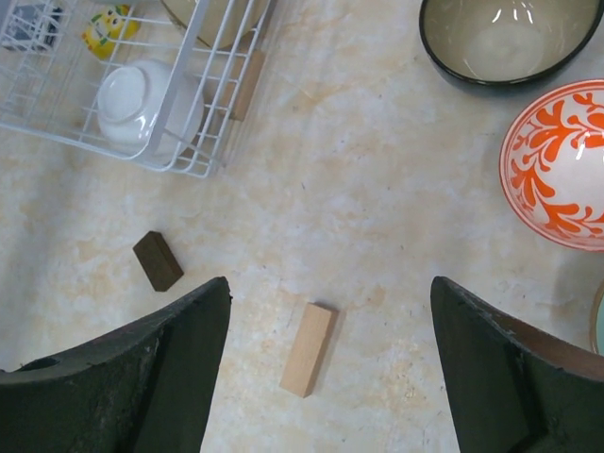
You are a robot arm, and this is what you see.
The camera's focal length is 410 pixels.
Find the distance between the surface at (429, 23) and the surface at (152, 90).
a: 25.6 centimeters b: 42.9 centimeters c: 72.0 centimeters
a
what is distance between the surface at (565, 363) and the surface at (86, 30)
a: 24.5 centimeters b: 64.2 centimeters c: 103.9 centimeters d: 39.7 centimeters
b
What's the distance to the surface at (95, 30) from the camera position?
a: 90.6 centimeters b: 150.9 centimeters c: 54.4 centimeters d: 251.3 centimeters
c
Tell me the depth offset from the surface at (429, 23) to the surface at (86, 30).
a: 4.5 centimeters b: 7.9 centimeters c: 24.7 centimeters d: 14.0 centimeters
c
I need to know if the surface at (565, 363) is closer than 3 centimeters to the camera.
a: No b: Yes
a
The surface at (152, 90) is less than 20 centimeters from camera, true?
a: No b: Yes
a
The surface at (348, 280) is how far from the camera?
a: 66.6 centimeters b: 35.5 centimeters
b
